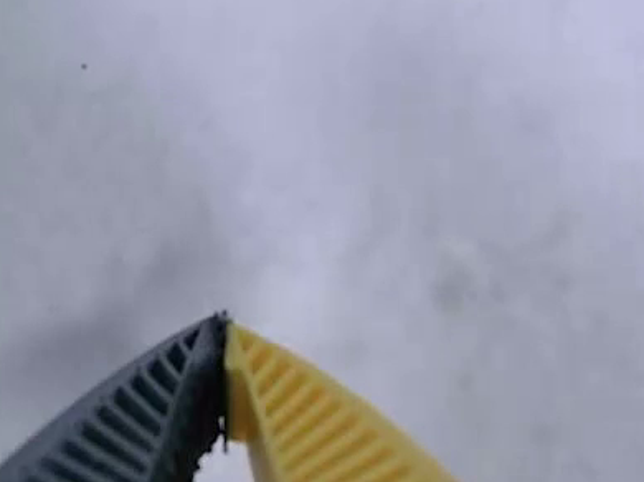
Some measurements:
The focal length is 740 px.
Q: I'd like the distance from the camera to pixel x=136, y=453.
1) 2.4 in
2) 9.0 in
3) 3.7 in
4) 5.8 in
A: 3) 3.7 in
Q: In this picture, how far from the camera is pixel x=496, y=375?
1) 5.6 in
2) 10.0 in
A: 1) 5.6 in
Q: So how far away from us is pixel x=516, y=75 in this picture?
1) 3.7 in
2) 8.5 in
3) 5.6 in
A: 3) 5.6 in
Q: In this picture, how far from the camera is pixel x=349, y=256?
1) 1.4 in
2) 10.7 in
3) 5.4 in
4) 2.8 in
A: 3) 5.4 in
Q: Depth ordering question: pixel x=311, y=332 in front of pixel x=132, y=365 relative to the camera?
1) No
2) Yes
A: 1) No
